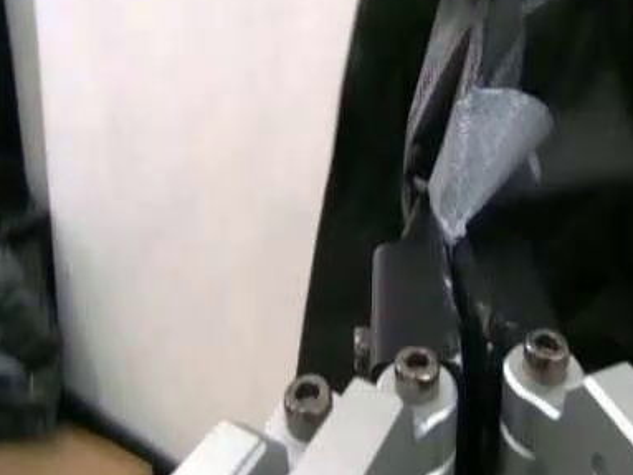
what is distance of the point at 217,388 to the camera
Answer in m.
approx. 0.669m

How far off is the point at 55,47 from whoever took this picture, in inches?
approx. 30.8in

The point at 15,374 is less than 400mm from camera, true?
no

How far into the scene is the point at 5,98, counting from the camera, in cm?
approx. 117.3cm

